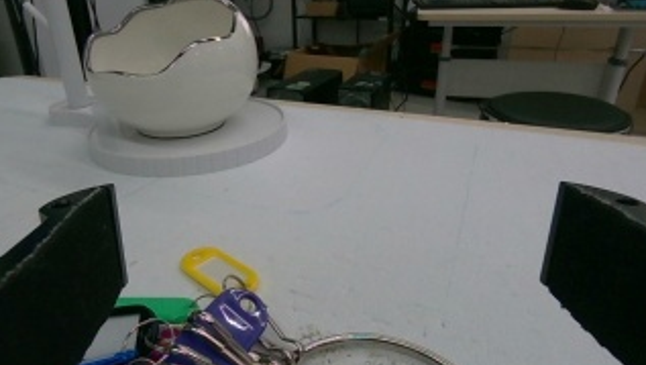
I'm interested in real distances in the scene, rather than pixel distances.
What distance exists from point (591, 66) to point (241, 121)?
64.70 inches

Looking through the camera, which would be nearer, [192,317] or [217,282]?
[192,317]

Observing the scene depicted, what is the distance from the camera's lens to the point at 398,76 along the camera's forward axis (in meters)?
2.609

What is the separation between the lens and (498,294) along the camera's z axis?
201 mm

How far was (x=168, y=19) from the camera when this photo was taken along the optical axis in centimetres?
37.5

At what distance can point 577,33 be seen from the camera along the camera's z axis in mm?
1895

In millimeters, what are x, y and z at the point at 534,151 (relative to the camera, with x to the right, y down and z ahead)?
(159, -23, 347)

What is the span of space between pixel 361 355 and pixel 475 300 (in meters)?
0.061

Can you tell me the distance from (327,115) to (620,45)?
1538 mm

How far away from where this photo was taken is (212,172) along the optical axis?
31.1cm

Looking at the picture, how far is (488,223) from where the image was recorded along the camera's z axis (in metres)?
0.254

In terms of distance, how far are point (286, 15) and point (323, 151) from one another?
3.307m

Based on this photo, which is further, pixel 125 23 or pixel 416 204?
pixel 125 23

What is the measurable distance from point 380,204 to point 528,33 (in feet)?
6.724

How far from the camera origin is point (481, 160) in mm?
333

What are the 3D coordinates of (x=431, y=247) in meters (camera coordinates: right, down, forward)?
(0.054, 0.033, 0.230)

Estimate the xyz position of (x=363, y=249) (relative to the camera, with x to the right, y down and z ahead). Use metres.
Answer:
(0.020, 0.035, 0.231)

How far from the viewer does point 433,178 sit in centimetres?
30.2

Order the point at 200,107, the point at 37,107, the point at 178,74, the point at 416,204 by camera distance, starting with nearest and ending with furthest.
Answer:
the point at 416,204 < the point at 178,74 < the point at 200,107 < the point at 37,107

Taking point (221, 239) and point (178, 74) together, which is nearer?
point (221, 239)

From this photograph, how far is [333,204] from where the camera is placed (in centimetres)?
26.8

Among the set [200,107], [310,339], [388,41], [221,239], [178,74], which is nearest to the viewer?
[310,339]

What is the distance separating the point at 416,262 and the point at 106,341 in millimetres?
143
